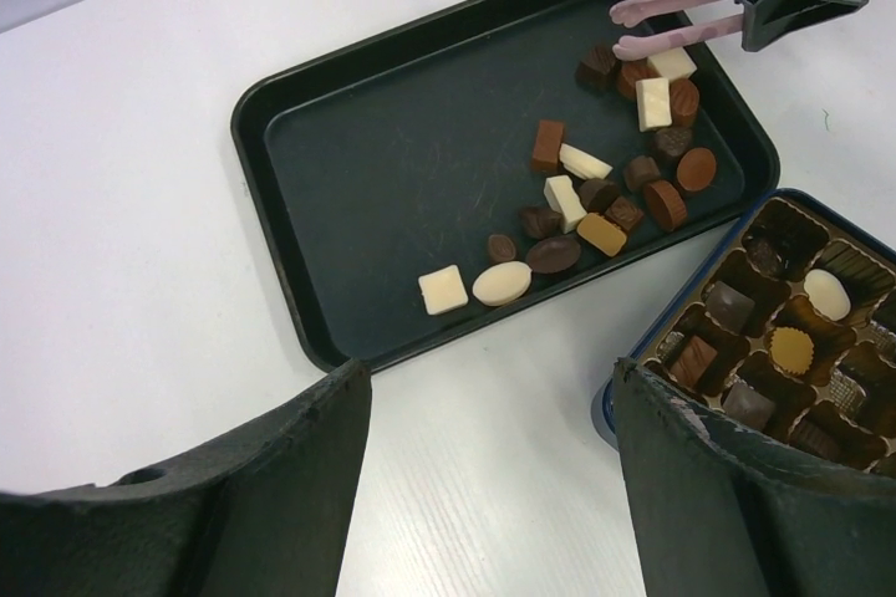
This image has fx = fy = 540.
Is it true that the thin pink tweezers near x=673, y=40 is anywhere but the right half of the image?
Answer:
no
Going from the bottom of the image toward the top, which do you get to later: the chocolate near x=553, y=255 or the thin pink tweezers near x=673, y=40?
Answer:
the thin pink tweezers
